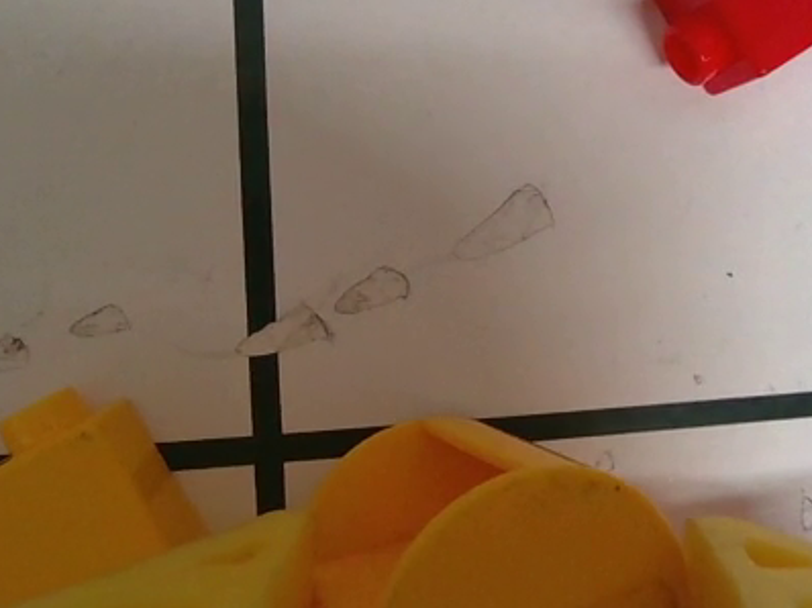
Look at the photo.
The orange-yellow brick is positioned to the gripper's left.
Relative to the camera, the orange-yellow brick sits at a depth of 94 mm.
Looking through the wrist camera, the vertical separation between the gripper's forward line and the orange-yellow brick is 5 mm up.
